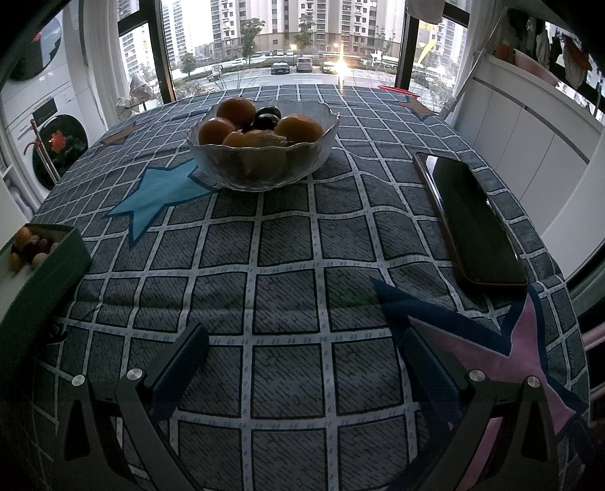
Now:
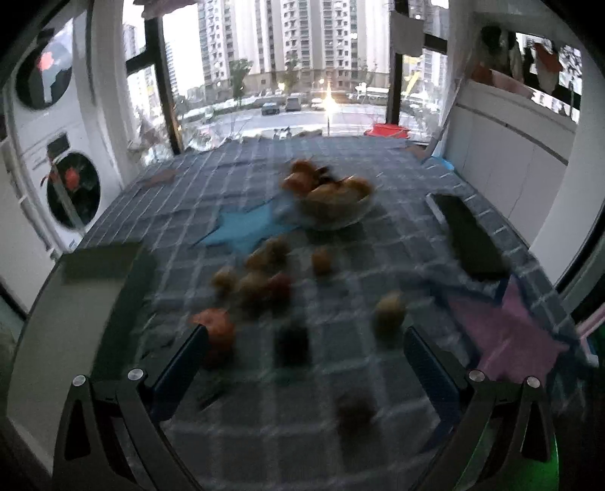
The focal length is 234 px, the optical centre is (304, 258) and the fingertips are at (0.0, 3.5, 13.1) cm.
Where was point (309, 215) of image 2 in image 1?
[222, 169]
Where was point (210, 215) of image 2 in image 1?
[136, 175]
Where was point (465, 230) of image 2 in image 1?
[468, 215]
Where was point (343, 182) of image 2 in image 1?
[278, 123]
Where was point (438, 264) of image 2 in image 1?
[417, 264]
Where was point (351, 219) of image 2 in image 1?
[285, 176]
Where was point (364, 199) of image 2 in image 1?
[299, 145]
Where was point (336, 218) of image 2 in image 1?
[257, 173]
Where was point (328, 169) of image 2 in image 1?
[274, 111]
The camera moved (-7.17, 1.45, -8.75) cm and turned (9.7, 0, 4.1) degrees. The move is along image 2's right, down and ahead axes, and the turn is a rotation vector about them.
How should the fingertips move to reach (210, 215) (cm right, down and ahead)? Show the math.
In image 1: (136, 175)
Lens distortion: too large to triangulate
Estimated depth ~ 31.3 cm
Right of the camera ~ -13.5 cm
Down from the camera ~ -6.2 cm
From the fingertips = (right, down, depth) - fingertips = (-13.5, -6.2, 31.3) - (0.0, 3.5, 13.1) = (-13.5, -9.7, 18.2) cm
Between the fingers? no
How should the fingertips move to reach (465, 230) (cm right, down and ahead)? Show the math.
In image 1: (468, 215)
Lens distortion: too large to triangulate
Estimated depth ~ 25.6 cm
Right of the camera ~ 21.4 cm
Down from the camera ~ -3.7 cm
From the fingertips = (right, down, depth) - fingertips = (21.4, -3.7, 25.6) - (0.0, 3.5, 13.1) = (21.4, -7.2, 12.5) cm
Between the fingers? no
